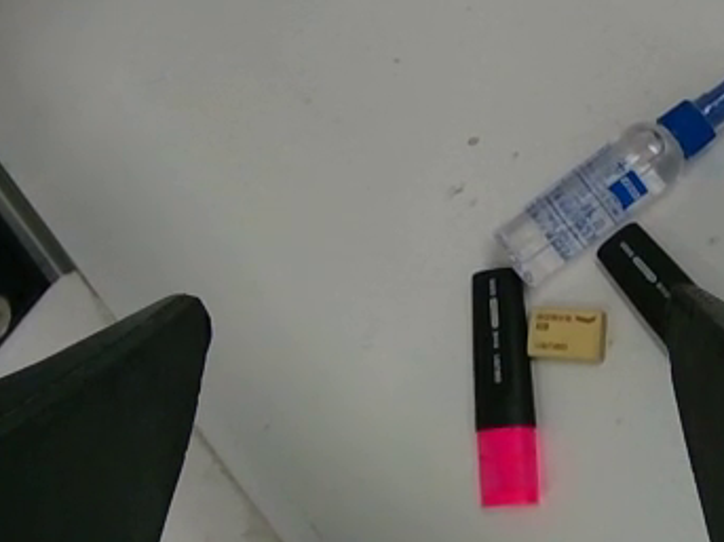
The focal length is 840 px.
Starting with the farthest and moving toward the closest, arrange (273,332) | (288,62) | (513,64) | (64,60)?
(64,60) → (288,62) → (273,332) → (513,64)

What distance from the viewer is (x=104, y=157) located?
1.746 feet

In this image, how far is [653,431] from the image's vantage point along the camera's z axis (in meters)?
0.343

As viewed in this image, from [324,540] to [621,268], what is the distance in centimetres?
18.6

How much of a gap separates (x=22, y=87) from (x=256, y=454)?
318 millimetres

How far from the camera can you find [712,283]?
0.345 metres

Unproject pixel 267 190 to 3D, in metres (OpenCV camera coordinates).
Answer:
(-0.051, -0.045, 0.468)

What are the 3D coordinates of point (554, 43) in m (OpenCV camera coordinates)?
(0.097, -0.115, 0.408)

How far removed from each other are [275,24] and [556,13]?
0.568 ft

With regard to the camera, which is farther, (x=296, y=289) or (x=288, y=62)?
(x=288, y=62)

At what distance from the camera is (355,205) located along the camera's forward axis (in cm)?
43.9

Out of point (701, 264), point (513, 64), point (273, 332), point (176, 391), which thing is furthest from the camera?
point (273, 332)

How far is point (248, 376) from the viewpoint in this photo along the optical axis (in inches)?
17.49

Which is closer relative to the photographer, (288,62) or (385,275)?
(385,275)

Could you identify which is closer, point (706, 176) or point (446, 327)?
point (706, 176)

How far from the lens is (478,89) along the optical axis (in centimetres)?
42.2

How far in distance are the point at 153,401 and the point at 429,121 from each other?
1.058 ft

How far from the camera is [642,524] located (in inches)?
13.28

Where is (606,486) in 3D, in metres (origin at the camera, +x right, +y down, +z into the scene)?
(0.103, 0.090, 0.347)

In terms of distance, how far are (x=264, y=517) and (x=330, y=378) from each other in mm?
72

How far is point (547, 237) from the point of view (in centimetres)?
38.0

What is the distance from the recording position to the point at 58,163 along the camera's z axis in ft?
1.800

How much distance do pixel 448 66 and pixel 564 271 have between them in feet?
0.430
